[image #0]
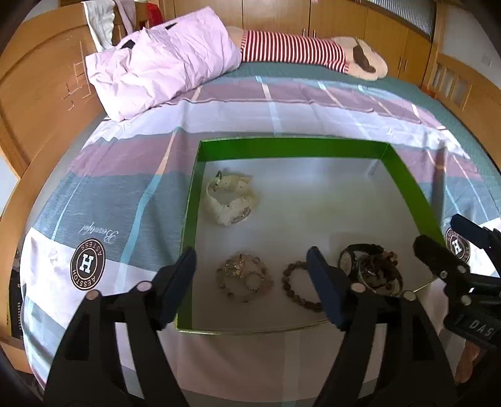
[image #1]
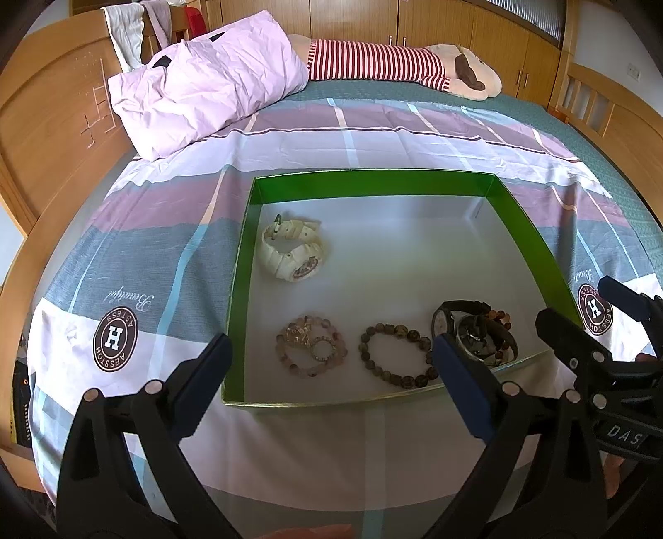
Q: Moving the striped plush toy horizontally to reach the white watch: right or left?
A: left
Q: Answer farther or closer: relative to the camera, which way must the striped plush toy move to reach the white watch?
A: closer
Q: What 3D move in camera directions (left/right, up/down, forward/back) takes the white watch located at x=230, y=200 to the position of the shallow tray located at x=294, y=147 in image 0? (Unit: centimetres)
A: right by 8, up by 7, forward by 3
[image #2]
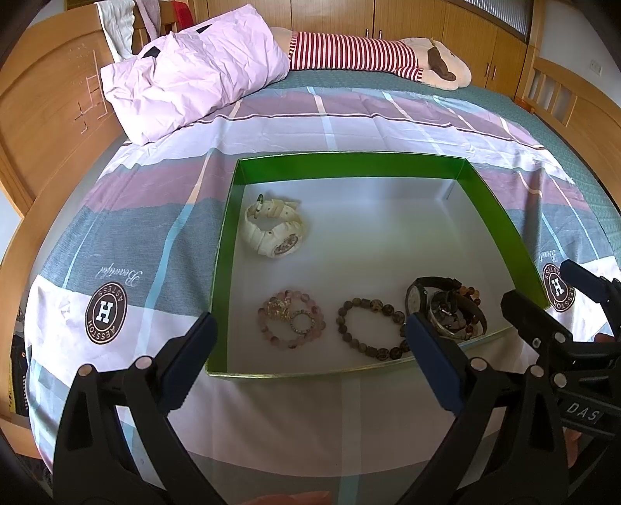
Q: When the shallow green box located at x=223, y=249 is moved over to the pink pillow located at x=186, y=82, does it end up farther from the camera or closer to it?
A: farther
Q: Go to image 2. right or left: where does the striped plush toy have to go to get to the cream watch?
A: left
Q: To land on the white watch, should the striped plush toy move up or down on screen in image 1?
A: down
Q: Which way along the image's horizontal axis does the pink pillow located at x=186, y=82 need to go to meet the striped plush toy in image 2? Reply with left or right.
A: right
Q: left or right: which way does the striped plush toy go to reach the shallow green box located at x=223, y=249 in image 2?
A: left
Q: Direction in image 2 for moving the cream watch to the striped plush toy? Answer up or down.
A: up
